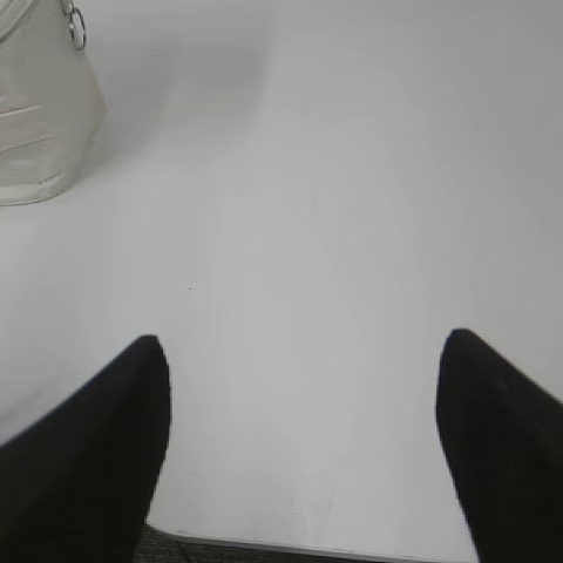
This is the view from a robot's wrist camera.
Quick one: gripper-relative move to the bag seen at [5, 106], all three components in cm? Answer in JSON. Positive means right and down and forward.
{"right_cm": -19.5, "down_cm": -0.7, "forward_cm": 30.0}
